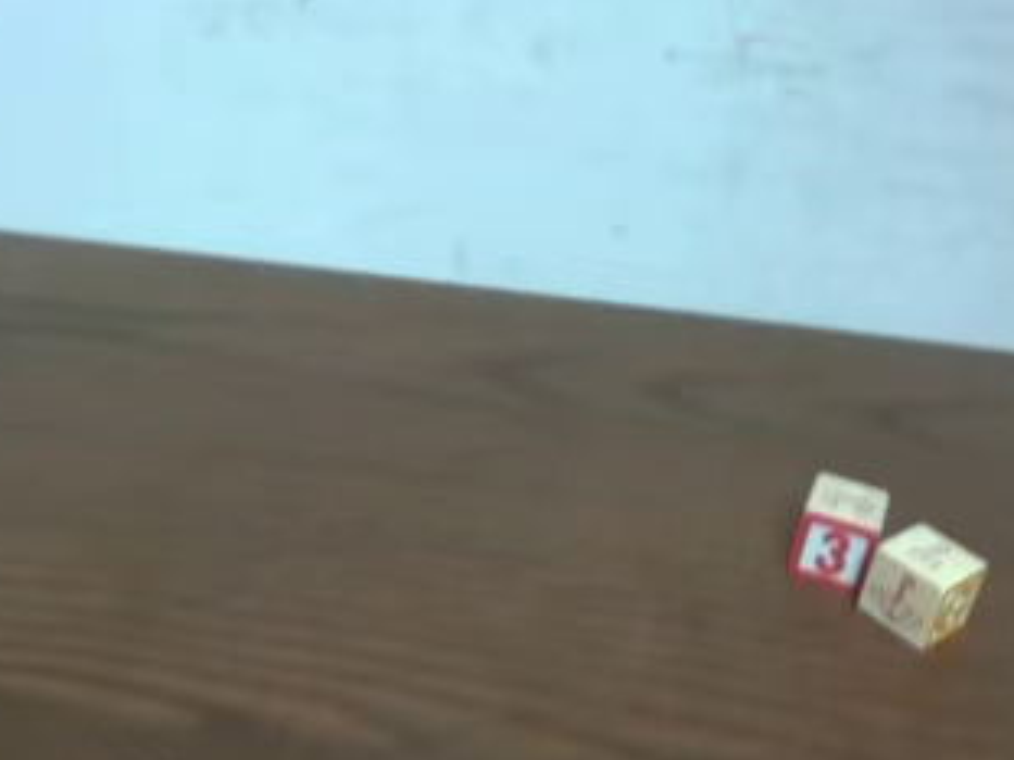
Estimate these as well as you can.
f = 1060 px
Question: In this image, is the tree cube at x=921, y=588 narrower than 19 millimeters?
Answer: no

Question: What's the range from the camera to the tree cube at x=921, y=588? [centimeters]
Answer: 37.8 centimeters

